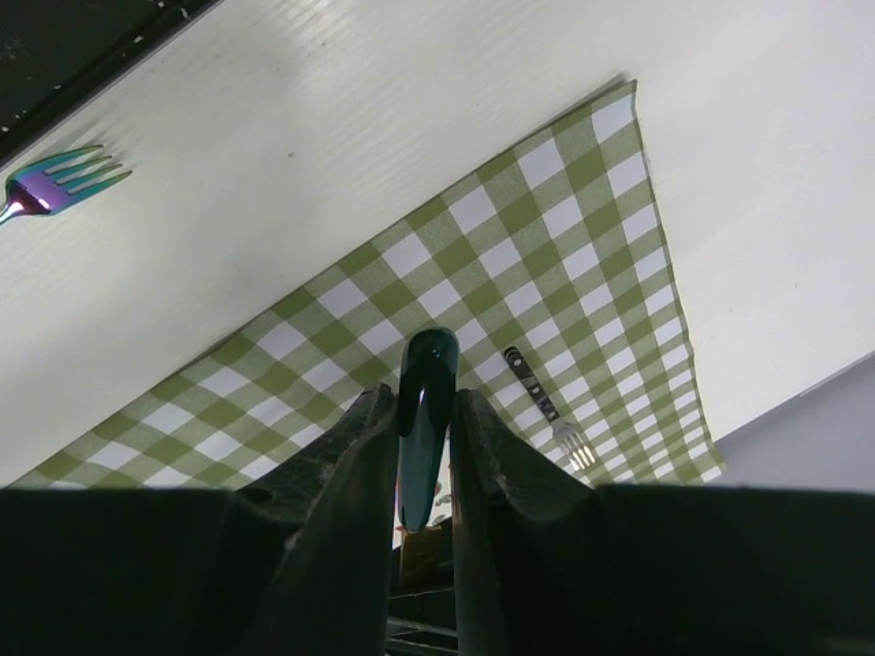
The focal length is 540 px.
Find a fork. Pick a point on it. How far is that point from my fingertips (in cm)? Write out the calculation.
Where the fingertips would meet: at (425, 391), depth ~ 14.9 cm
Fork: at (49, 185), depth ~ 24.5 cm
Forward = object depth - fingertip depth = 24.5 - 14.9 = 9.6 cm
Right of the fingertips ~ -17.5 cm
Down from the fingertips ~ -8.3 cm
Total distance = sqrt(forward**2 + right**2 + down**2) = sqrt(9.6**2 + (-17.5)**2 + (-8.3)**2) = 21.6 cm
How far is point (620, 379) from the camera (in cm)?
51.8
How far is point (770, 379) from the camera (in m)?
0.629
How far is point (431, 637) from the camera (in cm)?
21.7
